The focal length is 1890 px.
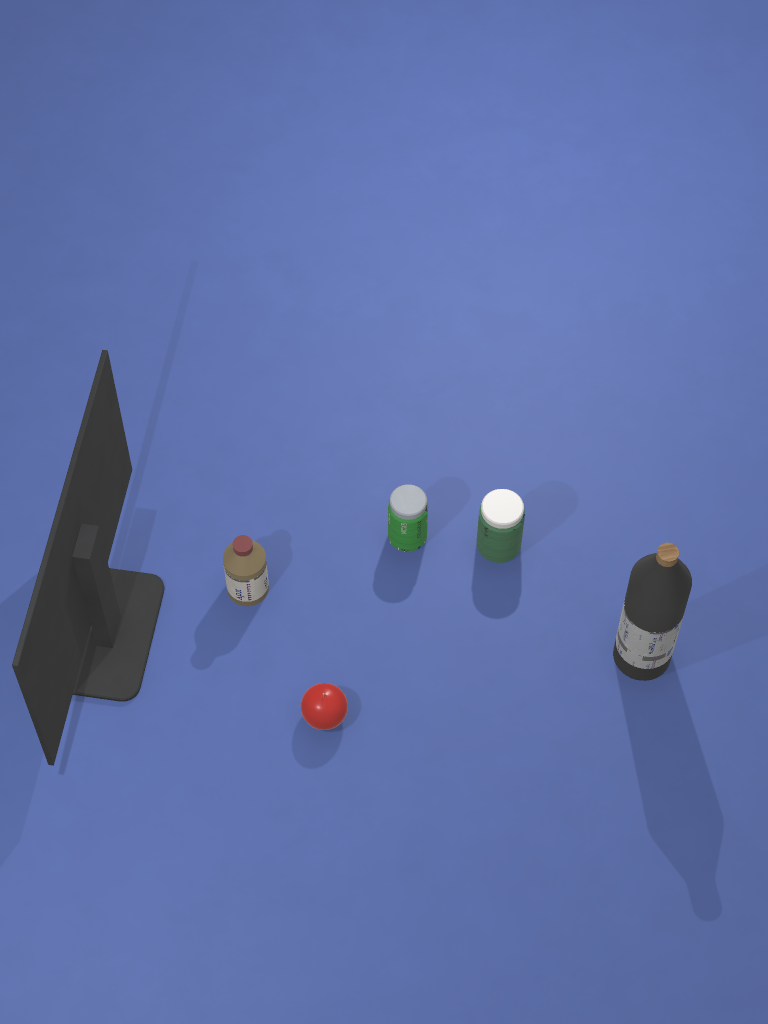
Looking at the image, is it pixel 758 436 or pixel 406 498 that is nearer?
pixel 406 498

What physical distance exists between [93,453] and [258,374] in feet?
1.712

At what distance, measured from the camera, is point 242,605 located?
2927 millimetres

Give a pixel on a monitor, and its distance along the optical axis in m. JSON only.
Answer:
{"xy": [76, 588], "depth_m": 2.706}

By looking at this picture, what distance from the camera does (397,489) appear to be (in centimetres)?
290.8

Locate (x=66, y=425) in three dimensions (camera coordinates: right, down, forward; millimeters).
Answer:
(-521, -142, 3104)

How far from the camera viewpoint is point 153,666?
2874 mm

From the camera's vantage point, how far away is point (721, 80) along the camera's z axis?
3511 millimetres

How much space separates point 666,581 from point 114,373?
3.425ft

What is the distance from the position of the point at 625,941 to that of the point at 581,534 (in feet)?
2.181

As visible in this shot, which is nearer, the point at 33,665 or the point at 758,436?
the point at 33,665

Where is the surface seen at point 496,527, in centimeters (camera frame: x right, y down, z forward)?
(17.1, 2.4, 287.9)

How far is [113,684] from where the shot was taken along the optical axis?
9.339 feet

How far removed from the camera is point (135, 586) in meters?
2.935

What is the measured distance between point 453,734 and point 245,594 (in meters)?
0.385

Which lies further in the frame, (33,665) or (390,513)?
(390,513)

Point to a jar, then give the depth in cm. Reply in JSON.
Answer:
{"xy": [407, 518], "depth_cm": 289.2}

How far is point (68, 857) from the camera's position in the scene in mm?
2713

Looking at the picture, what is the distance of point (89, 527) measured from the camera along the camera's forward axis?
267.6 centimetres
